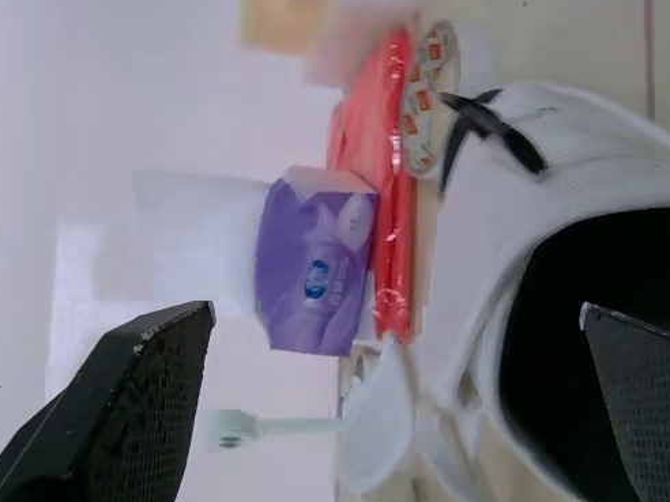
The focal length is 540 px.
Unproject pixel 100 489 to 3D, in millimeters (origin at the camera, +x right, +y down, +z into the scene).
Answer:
(-27, 27, 60)

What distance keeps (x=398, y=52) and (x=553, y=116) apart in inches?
9.41

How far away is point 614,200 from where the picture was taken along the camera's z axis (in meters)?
0.114

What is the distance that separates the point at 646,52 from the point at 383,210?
0.650 ft

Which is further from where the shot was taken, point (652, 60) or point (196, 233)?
point (196, 233)

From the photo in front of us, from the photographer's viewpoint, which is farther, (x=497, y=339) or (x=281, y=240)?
(x=281, y=240)

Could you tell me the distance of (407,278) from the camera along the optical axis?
1.076ft

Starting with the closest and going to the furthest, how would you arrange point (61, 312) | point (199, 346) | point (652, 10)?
point (199, 346)
point (652, 10)
point (61, 312)

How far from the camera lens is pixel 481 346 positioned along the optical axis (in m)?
0.144

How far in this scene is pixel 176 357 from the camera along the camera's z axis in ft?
0.267

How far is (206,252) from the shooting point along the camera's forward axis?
1.274 ft

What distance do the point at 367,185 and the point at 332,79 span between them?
0.435 ft

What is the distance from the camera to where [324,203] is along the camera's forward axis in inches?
13.48

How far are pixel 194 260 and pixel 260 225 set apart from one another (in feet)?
0.188

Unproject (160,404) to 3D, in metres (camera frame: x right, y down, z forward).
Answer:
(-0.024, 0.022, 0.075)

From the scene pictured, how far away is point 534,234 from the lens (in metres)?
0.126

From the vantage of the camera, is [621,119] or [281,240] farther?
[281,240]

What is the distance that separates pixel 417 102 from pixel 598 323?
0.845 feet

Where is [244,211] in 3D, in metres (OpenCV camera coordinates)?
(-0.063, -0.028, 0.383)

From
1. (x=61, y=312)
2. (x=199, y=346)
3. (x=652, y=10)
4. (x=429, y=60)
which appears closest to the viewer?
(x=199, y=346)

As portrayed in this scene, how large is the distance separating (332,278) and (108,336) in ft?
0.900

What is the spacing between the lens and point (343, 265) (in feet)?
1.143

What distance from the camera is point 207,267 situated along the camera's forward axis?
0.391 metres
